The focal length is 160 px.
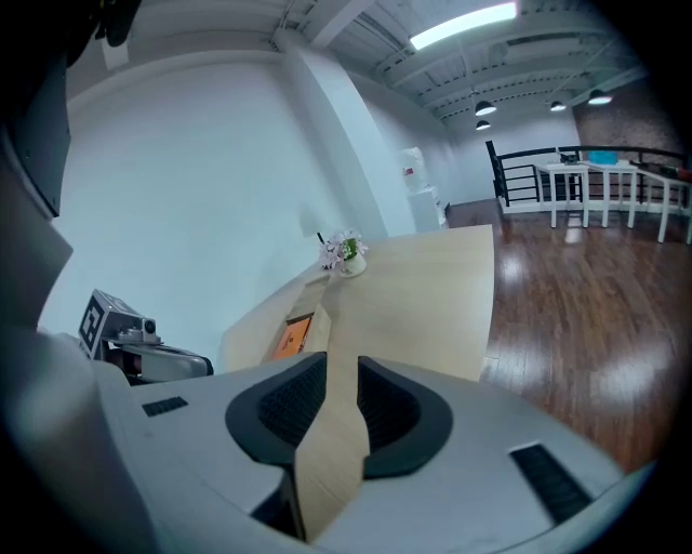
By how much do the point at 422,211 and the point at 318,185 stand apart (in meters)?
1.15

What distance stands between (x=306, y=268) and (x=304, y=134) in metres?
1.08

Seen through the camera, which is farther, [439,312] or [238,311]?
[238,311]

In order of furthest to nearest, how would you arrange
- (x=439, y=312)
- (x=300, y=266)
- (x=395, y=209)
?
(x=395, y=209), (x=300, y=266), (x=439, y=312)

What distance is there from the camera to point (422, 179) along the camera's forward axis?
1.50m

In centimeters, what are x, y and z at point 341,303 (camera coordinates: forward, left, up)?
(55.3, 1.0, -9.3)

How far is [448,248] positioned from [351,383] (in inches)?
21.33

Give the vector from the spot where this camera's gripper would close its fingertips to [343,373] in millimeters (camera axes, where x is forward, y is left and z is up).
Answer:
(206, -5, -151)

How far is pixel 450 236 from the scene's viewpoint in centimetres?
60.0

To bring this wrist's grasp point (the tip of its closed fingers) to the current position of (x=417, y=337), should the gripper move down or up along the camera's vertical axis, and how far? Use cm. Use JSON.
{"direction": "down", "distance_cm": 7.3}

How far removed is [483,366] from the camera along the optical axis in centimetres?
19.9

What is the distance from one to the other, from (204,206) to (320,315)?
0.90 metres

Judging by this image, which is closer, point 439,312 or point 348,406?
point 348,406

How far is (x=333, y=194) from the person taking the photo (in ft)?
4.09

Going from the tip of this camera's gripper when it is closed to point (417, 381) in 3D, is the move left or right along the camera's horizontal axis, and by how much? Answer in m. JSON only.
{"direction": "right", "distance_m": 0.044}

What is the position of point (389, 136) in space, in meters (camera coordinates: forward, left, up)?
(2.062, -0.719, 2.194)

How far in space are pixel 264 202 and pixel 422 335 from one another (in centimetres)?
106.7

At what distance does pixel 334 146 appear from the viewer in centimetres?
110.5

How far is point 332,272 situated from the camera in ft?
2.75

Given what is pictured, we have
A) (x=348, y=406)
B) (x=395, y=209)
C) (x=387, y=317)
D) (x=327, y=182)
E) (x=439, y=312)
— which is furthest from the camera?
(x=395, y=209)

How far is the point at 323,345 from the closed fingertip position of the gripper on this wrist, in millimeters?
302

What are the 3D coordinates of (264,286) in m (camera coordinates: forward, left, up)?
(0.934, 0.484, -0.060)

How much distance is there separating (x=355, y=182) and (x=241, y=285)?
3.636ft

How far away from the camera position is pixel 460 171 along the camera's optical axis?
3301 mm

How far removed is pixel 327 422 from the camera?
23.0cm

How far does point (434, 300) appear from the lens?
1.222ft

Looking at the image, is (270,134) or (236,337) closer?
(236,337)
